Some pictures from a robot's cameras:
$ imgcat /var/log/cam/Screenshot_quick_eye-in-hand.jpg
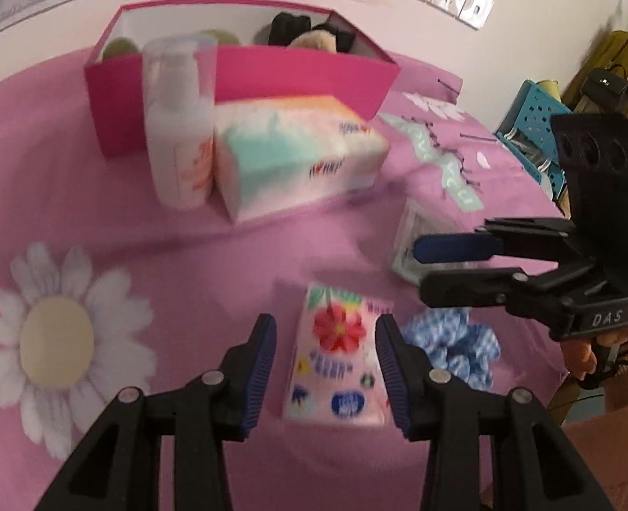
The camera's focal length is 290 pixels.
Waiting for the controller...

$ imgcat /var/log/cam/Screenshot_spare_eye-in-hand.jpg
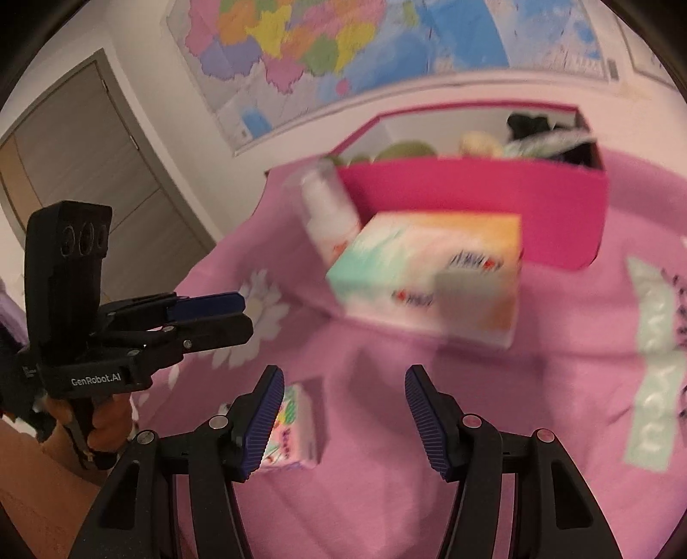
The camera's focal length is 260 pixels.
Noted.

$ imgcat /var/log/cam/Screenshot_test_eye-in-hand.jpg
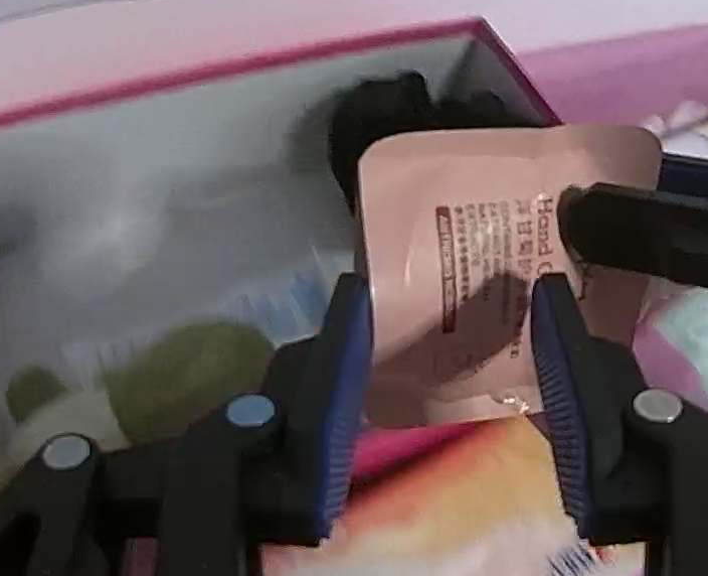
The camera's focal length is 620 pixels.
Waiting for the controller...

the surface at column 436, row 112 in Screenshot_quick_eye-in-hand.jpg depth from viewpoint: 0.425 metres
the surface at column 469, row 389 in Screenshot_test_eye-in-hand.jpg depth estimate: 0.134 metres
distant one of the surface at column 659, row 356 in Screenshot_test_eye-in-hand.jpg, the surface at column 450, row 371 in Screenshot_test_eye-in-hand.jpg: The surface at column 659, row 356 in Screenshot_test_eye-in-hand.jpg
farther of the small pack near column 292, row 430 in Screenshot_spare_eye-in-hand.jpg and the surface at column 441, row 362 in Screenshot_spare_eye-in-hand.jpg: The surface at column 441, row 362 in Screenshot_spare_eye-in-hand.jpg
